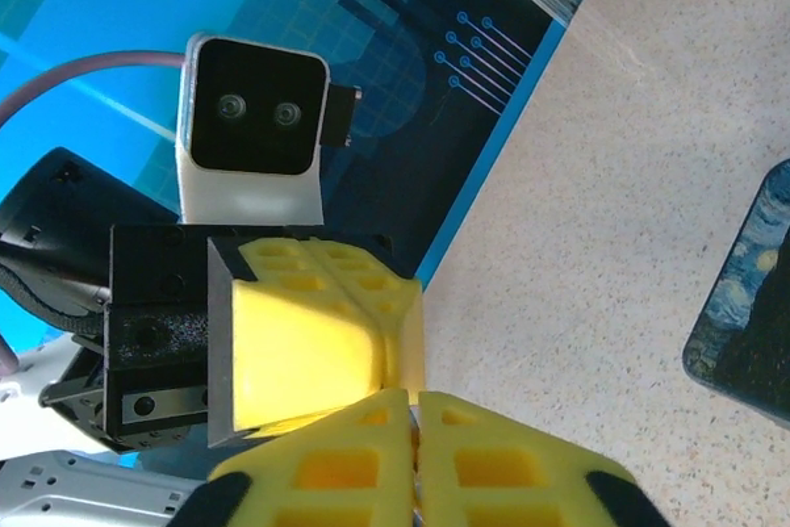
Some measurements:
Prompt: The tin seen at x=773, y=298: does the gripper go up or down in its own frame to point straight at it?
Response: down

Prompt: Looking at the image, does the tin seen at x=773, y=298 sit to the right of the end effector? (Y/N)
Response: Y

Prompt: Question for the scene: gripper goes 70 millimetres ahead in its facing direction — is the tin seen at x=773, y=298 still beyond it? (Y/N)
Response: Y

